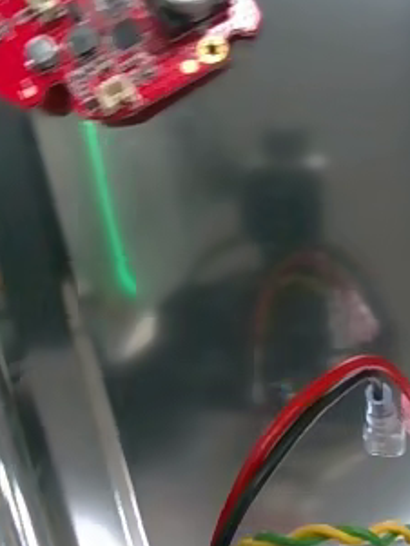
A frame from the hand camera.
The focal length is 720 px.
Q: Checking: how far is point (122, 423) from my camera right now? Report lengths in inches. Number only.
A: 8.0
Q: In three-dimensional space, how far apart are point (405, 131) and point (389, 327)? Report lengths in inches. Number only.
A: 2.0
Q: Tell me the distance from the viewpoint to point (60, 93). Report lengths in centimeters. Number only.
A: 18.5
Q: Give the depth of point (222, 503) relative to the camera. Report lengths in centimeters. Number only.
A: 20.2
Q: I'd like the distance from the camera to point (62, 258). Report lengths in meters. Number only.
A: 0.198
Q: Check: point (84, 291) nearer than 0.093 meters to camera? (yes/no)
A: no
